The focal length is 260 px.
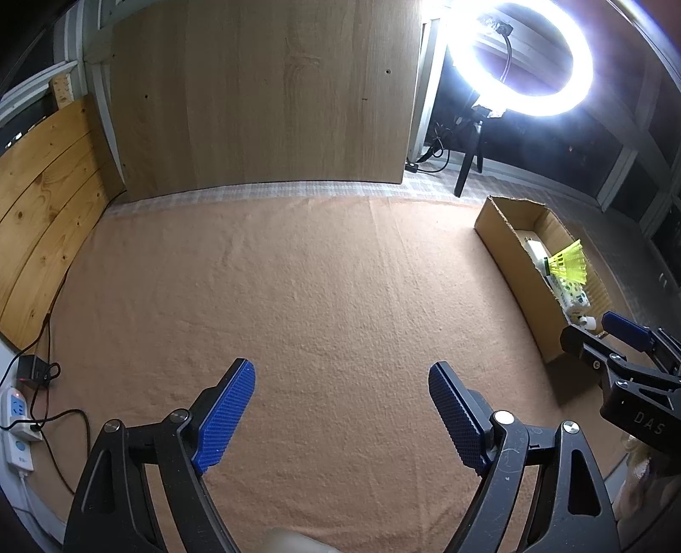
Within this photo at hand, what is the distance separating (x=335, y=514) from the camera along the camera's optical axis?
158 millimetres

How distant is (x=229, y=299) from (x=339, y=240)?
160 mm

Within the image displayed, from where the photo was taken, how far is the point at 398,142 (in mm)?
392

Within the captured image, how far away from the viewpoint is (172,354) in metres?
0.23

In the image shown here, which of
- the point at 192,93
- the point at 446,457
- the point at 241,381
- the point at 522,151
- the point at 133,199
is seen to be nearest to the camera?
the point at 241,381

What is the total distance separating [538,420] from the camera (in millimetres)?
205

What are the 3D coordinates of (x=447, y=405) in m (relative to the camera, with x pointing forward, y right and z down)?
(0.087, 0.041, 0.044)

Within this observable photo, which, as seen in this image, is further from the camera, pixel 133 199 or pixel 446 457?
pixel 133 199

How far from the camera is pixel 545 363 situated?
247mm

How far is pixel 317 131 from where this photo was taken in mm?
370

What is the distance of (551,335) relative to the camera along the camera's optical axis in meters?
0.24

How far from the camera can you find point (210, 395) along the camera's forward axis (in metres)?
0.08

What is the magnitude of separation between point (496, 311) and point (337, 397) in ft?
0.74

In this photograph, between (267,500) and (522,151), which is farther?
(522,151)

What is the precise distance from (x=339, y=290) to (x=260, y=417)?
160 millimetres

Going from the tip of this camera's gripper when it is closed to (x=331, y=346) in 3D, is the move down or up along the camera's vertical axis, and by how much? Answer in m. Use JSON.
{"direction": "down", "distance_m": 0.022}

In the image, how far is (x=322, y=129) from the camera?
36.8 cm

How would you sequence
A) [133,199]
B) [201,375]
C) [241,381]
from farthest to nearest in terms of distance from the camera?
[133,199], [201,375], [241,381]

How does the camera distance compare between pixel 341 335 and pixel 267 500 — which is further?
pixel 341 335

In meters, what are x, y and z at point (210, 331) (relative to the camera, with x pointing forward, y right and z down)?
(0.251, -0.139, 0.044)

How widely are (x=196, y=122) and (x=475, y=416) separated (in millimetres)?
500

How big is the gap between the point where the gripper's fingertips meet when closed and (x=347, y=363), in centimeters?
12.0

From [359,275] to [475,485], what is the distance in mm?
266

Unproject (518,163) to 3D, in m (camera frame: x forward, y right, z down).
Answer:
(0.557, 0.505, -0.362)

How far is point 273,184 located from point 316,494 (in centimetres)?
44.5

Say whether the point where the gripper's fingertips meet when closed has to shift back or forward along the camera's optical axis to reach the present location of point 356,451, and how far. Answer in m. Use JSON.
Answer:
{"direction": "forward", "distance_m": 0.064}

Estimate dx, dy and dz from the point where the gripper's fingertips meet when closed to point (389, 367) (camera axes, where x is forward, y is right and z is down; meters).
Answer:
(0.114, 0.047, 0.041)
